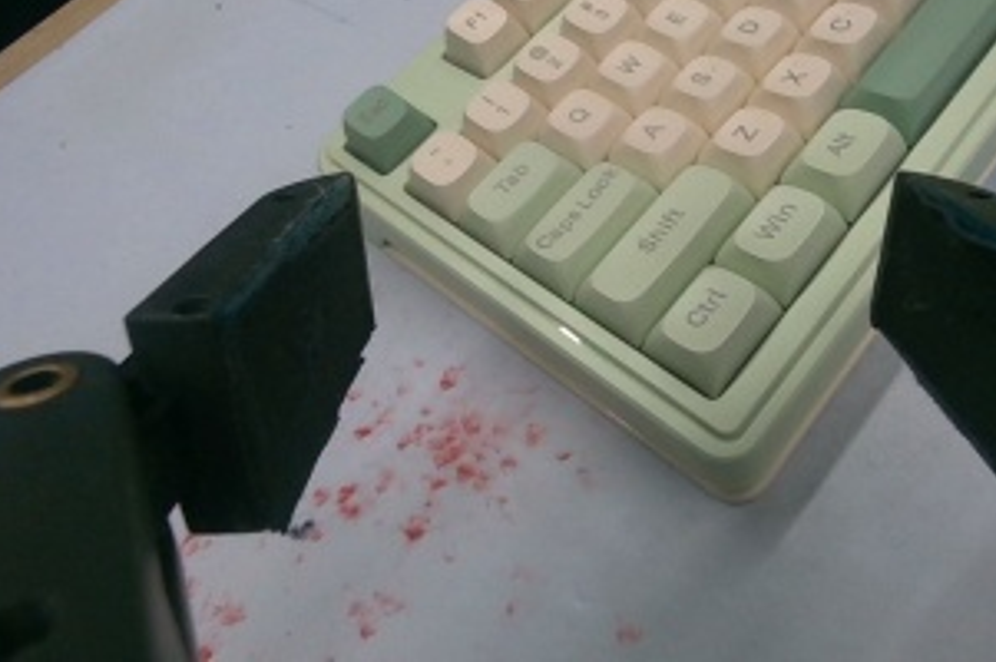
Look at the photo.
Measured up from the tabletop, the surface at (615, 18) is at 3.4 centimetres.
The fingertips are 6.3 centimetres off the tabletop.
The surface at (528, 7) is 3.5 centimetres above the tabletop.
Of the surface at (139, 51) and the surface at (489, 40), the surface at (489, 40) is higher.
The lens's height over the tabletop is 14.7 centimetres.
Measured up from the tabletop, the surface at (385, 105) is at 3.8 centimetres.
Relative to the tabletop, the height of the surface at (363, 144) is 3.5 centimetres.
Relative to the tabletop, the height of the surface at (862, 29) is 3.0 centimetres.
